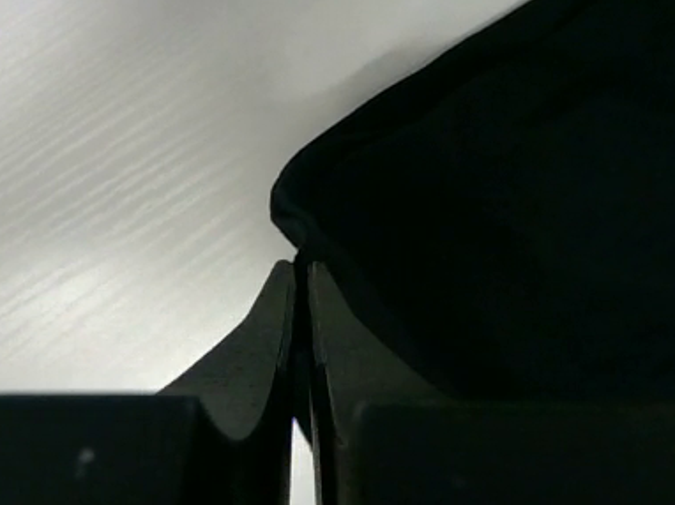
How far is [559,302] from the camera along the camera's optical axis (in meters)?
0.270

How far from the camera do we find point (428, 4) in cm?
23.9

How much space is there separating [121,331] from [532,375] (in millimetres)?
158

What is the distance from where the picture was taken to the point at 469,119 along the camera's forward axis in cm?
24.8

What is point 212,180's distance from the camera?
244 millimetres

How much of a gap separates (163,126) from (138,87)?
0.051 feet

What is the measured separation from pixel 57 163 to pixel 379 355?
17.5 cm

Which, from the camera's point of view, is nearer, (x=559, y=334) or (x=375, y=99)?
(x=375, y=99)

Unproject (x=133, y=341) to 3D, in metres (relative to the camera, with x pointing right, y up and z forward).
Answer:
(-0.075, -0.033, 0.255)

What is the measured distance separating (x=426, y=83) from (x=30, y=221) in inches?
5.80

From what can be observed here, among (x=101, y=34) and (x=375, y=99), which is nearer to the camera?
(x=101, y=34)

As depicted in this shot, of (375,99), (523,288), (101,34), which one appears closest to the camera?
(101,34)

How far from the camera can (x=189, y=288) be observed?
0.833 feet

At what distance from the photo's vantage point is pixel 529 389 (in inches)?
10.91

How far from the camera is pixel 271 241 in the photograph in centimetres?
25.4

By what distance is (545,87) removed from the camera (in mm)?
251

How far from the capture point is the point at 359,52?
0.239 m

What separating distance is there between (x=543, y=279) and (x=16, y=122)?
198 mm

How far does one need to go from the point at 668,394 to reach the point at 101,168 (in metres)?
0.238

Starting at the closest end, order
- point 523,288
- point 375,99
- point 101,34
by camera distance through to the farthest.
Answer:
point 101,34 < point 375,99 < point 523,288

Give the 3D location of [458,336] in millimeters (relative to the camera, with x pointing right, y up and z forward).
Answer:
(46, -31, 268)

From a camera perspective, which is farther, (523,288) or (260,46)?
(523,288)

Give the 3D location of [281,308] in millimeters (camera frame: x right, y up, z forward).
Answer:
(-10, -9, 121)
